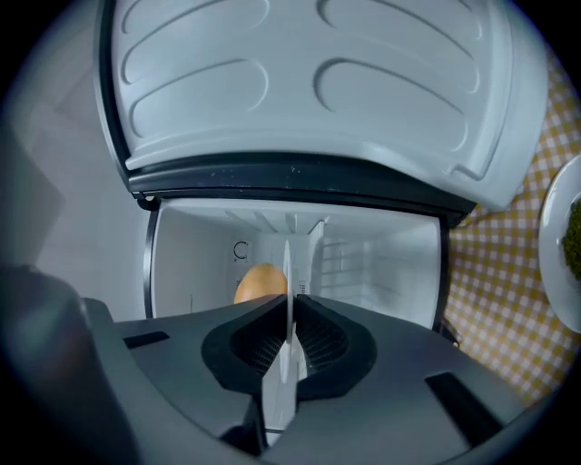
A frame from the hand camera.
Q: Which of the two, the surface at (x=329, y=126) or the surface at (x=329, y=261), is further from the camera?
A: The surface at (x=329, y=261)
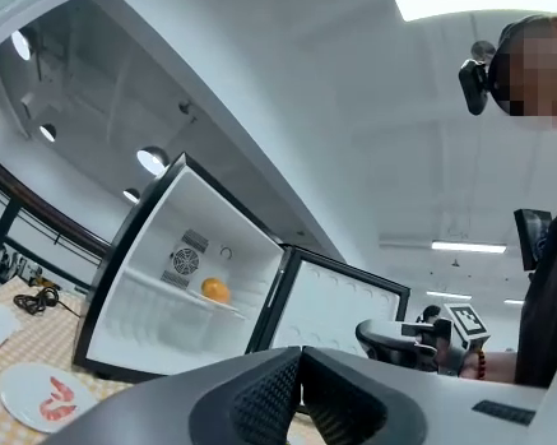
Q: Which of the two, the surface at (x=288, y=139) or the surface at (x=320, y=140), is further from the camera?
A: The surface at (x=320, y=140)
